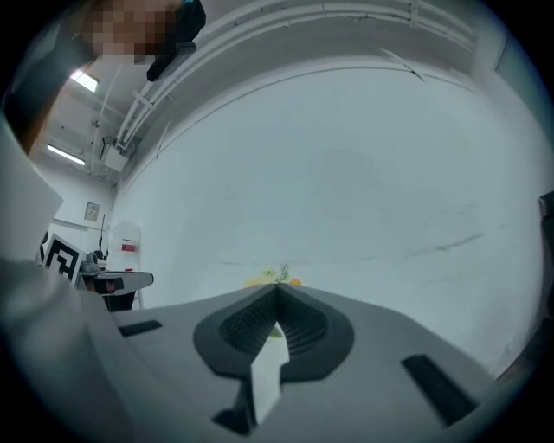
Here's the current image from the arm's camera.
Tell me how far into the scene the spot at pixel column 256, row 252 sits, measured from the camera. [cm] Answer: Approx. 39.5 cm
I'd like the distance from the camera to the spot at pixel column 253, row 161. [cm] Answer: Approx. 46.5 cm
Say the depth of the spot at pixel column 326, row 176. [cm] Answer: Approx. 36.2 cm
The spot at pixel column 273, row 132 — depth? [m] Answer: Approx. 0.462 m
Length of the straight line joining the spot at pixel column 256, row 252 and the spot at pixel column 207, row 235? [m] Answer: Approx. 0.236 m
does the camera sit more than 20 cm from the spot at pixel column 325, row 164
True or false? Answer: True
